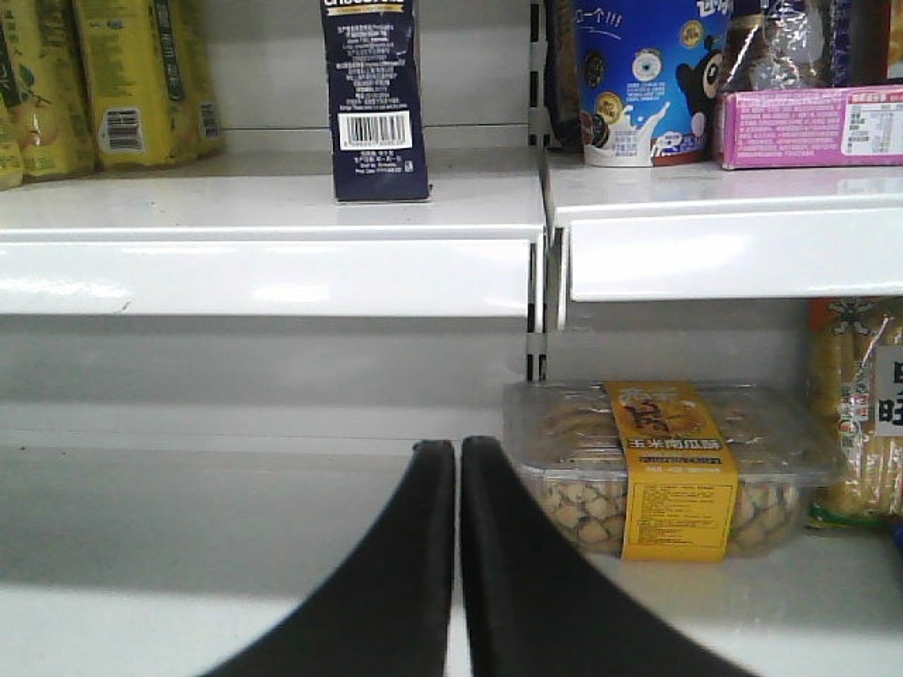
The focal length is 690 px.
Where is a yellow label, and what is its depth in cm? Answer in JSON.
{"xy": [682, 468], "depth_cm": 47.5}
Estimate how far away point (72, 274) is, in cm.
27.3
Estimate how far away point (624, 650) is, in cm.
6.1
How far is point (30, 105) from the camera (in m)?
0.427
